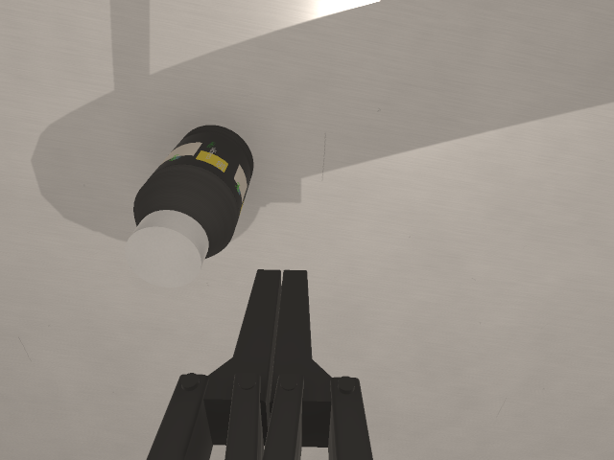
* **depth to the bottle at (189, 206) (cm):** 16.1
* **the spot at pixel (392, 47) depth (cm):** 20.3
* **farther from camera (the spot at pixel (105, 424) vs the spot at pixel (68, 352)):** spot at pixel (105, 424)
